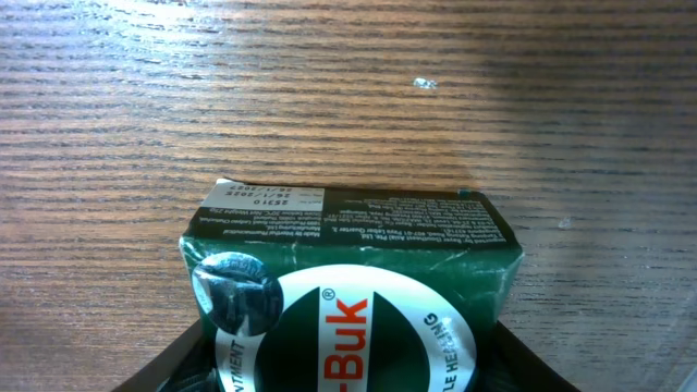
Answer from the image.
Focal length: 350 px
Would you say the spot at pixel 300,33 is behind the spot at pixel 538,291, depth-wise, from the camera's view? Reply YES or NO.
NO
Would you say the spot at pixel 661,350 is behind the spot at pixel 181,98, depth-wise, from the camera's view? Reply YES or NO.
YES
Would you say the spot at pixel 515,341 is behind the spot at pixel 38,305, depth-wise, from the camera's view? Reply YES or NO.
NO
